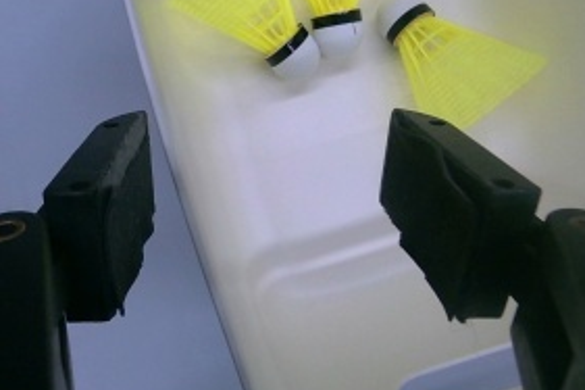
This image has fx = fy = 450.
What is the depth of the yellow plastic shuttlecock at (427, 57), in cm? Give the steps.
True span ≈ 7.0 cm
Opposite edges: (381, 34), (506, 96)
Span in the image = √((506 − 381)² + (96 − 34)²) = 140 px
Depth = focal length × true span / span in the image = 450 × 7.0 / 140 = 22.5 cm
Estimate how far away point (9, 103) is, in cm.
26.0
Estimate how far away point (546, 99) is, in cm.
26.4
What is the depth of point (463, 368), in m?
0.256
